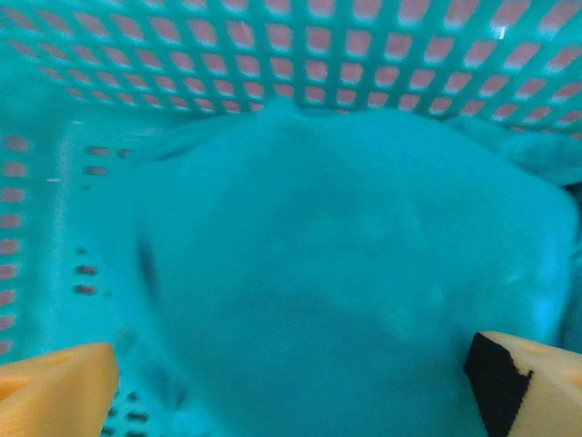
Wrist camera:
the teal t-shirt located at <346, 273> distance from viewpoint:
0.110 meters
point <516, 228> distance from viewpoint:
0.112 meters
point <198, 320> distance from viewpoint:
0.112 meters
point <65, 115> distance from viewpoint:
0.163 meters
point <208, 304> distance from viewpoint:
0.112 meters
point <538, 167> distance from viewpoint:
0.144 meters
